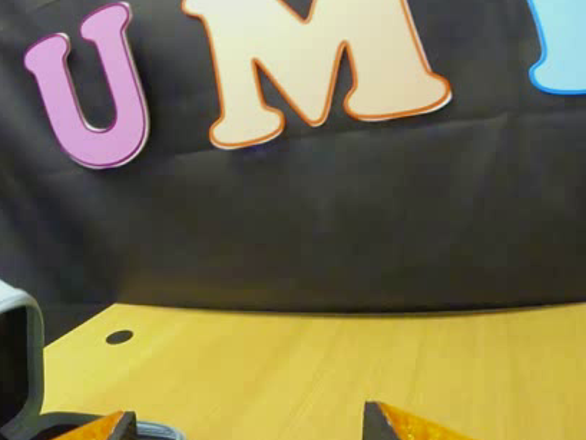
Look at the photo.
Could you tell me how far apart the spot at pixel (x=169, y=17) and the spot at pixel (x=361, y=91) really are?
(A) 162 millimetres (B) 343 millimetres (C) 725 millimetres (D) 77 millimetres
B
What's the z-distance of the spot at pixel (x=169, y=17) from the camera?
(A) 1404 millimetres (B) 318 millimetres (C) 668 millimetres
C
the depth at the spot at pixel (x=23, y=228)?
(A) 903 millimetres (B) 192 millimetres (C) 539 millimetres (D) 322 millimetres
A
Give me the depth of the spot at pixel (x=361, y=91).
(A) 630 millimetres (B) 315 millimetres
A
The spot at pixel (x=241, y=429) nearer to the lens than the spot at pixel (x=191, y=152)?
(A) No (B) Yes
B
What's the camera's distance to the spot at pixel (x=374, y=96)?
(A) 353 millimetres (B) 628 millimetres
B
